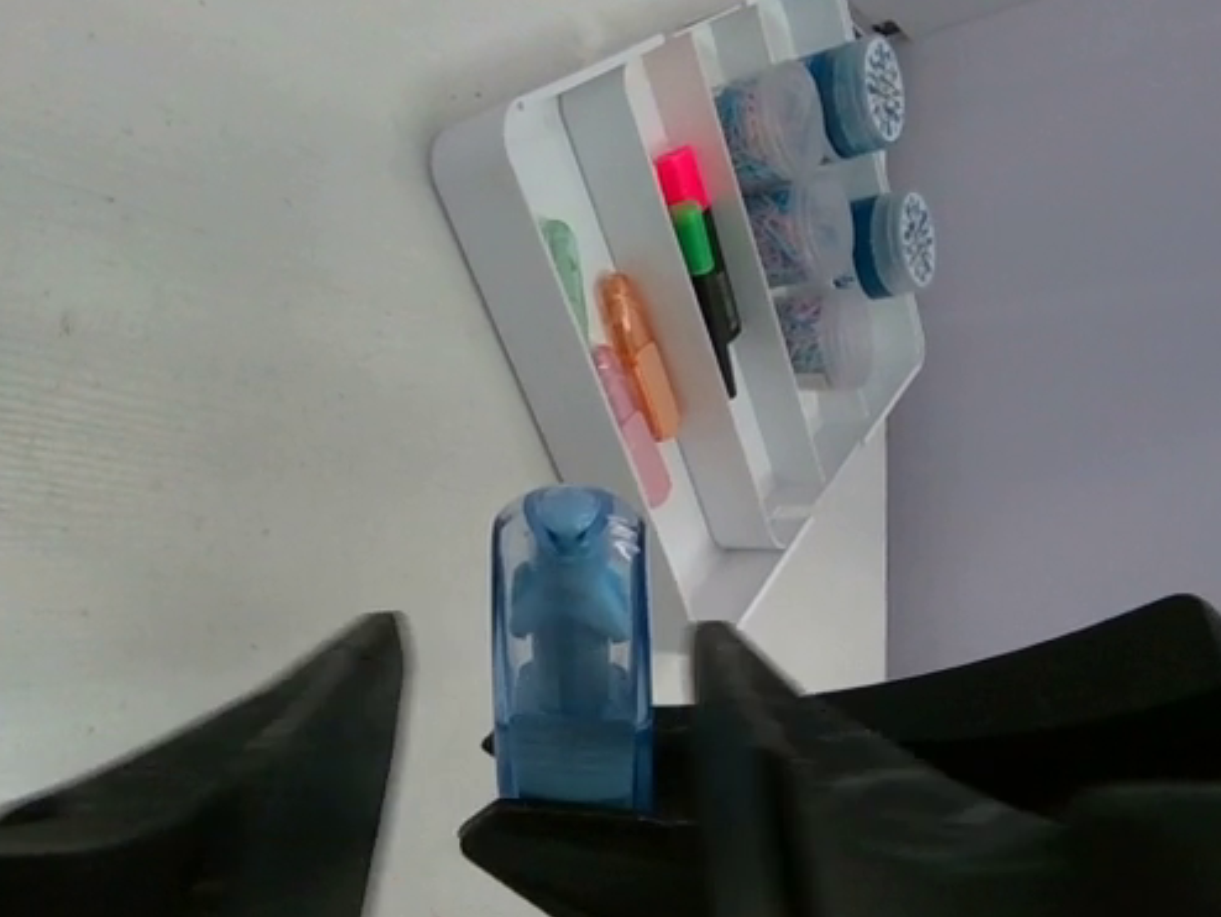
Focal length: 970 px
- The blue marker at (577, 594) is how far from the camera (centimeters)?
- 13.4 centimeters
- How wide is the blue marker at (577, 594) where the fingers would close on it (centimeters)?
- 2.3 centimeters
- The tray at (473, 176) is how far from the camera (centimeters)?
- 37.6 centimeters
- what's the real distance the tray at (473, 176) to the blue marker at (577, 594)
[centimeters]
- 28.5 centimeters
